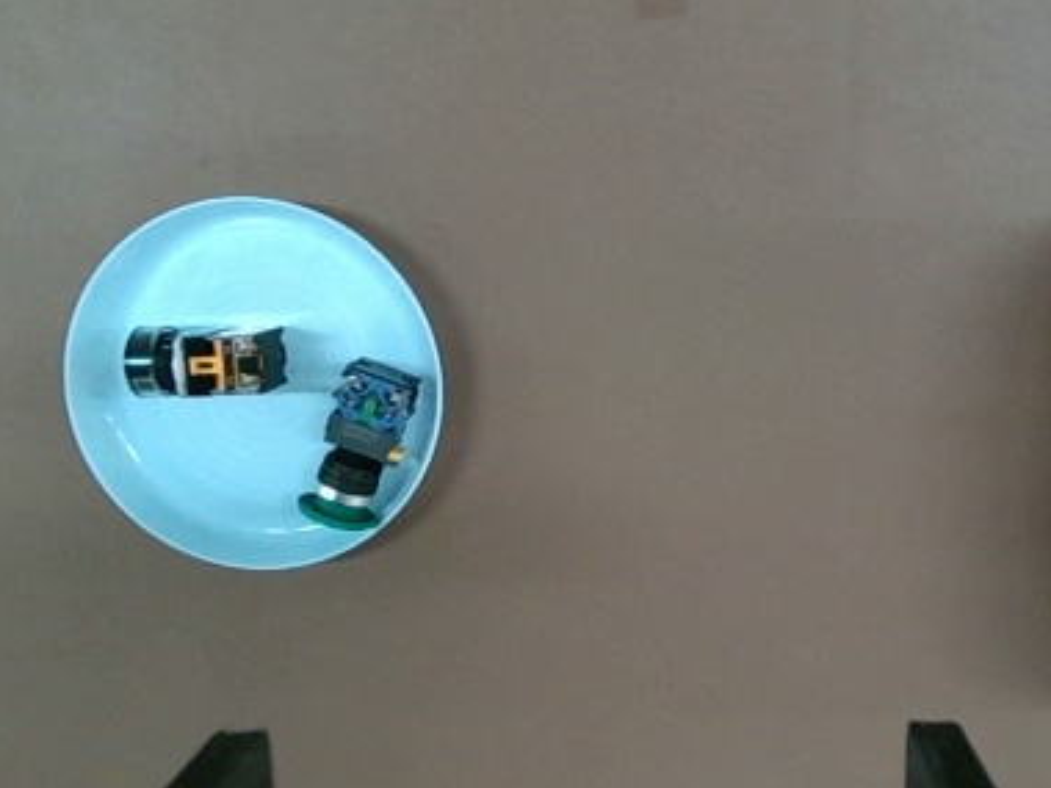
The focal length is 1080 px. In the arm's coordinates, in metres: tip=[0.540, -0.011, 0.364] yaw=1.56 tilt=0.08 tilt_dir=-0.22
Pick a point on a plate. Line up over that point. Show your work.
Plate: at (208, 474)
Going straight down, the gripper lands at: (656, 343)
Error right in the picture ≈ -0.231 m
Error up in the picture ≈ -0.065 m
Picture right, in the arm's axes = (cos(yaw), sin(yaw)) = (cos(1.56), sin(1.56)) = (0.011, 1.000)
Picture up, in the arm's axes = (-sin(yaw), cos(yaw)) = (-1.000, 0.011)
Move = error right × picture right + error up × picture up = -0.231 × (0.011, 1.000) + (-0.065) × (-1.000, 0.011) = (0.062, -0.232) m
New position = tip + move = (0.540, -0.011) + (0.062, -0.232) = (0.602, -0.243) m
Length of the move = √(0.062² + (-0.232)²) = 0.240 m
Lined up before moving (within 0.02 m)? 0.240 ≥ 0.02, so no
